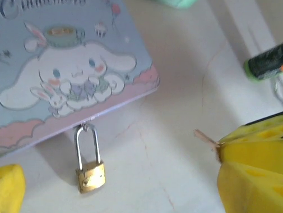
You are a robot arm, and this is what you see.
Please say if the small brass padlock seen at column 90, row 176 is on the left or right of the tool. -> The answer is left.
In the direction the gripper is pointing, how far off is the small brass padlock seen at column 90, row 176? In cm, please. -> 10 cm more.
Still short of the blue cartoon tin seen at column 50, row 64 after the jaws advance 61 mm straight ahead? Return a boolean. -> True
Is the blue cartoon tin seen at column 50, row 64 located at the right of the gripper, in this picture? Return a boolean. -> False
